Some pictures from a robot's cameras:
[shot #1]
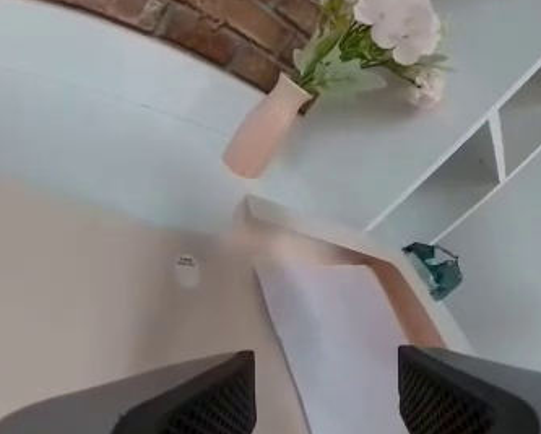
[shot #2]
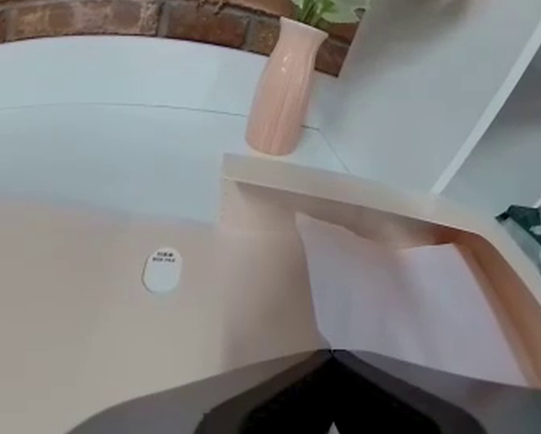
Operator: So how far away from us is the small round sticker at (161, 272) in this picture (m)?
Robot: Measured from the camera, the small round sticker at (161, 272) is 0.135 m away.
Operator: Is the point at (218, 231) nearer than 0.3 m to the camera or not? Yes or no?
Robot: yes
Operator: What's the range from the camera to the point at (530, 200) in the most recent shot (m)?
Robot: The range from the camera to the point at (530, 200) in the most recent shot is 0.237 m.
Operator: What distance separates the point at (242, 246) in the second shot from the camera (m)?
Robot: The point at (242, 246) in the second shot appears at a camera distance of 0.156 m.
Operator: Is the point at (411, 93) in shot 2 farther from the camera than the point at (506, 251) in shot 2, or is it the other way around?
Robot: Between the point at (411, 93) in shot 2 and the point at (506, 251) in shot 2, the one lying at greater depth is the point at (411, 93) in shot 2.
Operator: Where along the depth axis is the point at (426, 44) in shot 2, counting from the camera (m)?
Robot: From the lens, the point at (426, 44) in shot 2 is about 0.159 m away.
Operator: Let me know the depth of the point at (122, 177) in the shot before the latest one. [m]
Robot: Seen from the camera, the point at (122, 177) in the shot before the latest one lies at a depth of 0.212 m.
